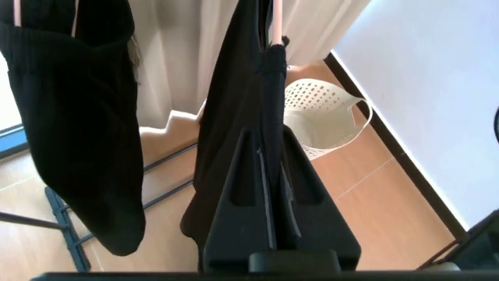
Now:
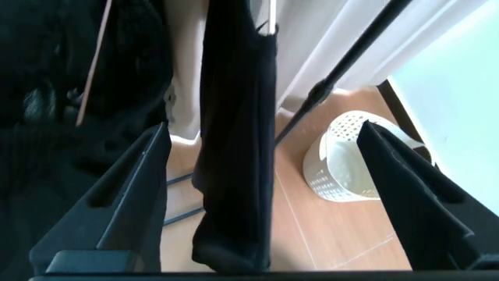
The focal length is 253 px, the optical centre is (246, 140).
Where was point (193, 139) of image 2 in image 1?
[164, 127]
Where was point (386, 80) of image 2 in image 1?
[330, 53]
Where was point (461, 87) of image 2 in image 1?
[387, 48]
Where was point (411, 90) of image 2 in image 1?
[351, 58]
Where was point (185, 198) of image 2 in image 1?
[162, 181]
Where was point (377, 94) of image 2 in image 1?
[324, 66]
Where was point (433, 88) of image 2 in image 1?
[368, 53]
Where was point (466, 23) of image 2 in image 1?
out of view
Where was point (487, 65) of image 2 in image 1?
[403, 27]
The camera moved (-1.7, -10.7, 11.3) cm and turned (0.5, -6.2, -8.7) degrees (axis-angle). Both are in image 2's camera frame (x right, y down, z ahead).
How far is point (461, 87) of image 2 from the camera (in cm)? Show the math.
Same point in image 1: (387, 48)
Lens distortion: small
Without the rotation = (387, 48) rotated by (-0.5, 6.2, 8.7) degrees = (438, 70)
Shift in x = 438 - 461 = -23 px
Pixels from centre = 438 - 246 = 192 px
Depth = (focal length × move right - pixels from centre × move ahead) / shift = (253 × (-1.7) - 192 × 11.3) / (-23) = (-430.1 - 2169.6) / (-23) = -2599.7 / (-23) = 113.0 cm
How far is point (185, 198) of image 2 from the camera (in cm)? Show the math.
Same point in image 1: (162, 181)
Lens distortion: small
Without the rotation = (162, 181) rotated by (-0.5, 6.2, 8.7) degrees = (186, 171)
Shift in y = 171 - 198 = -27 px
Pixels from centre = 171 - 140 = 31 px
Depth = (focal length × move down - pixels from centre × move ahead) / shift = (253 × (-10.7) - 31 × 11.3) / (-27) = (-2707.1 - 350.3) / (-27) = -3057.4 / (-27) = 113.2 cm
